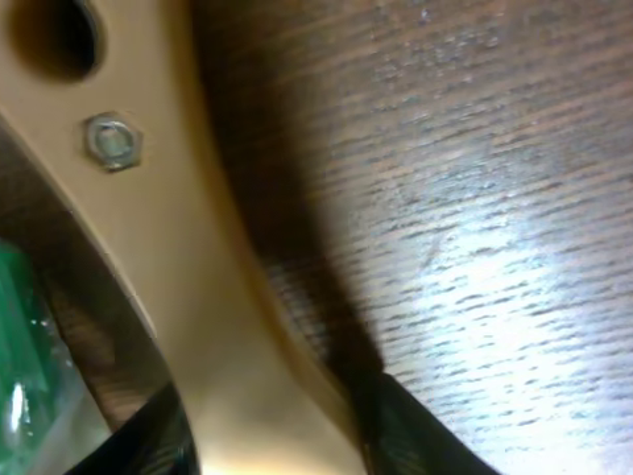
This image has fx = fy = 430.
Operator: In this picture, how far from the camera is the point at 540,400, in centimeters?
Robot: I'd estimate 10.7 cm.
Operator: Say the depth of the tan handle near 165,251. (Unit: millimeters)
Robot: About 63 mm from the camera.
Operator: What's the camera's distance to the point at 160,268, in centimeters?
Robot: 6.4 cm from the camera.
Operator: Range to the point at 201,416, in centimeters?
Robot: The depth is 7.4 cm.
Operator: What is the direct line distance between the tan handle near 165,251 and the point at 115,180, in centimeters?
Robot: Around 1.3 cm.
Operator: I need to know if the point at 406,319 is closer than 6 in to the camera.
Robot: Yes.
